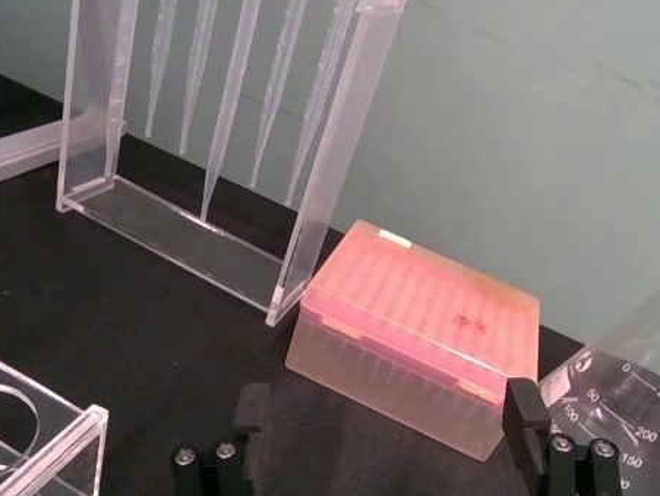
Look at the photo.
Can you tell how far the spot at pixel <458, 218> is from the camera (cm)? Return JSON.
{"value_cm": 69.9}
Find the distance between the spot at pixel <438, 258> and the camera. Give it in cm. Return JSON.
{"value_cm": 32.9}
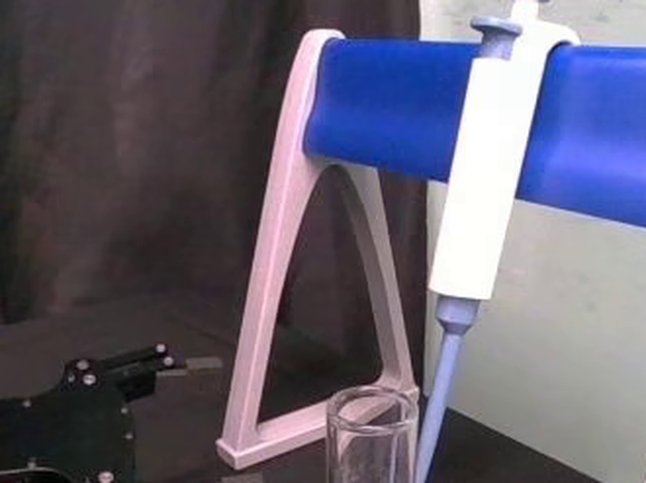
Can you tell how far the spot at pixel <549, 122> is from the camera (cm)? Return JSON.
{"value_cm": 33.9}
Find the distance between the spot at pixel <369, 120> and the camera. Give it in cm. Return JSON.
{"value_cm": 43.5}
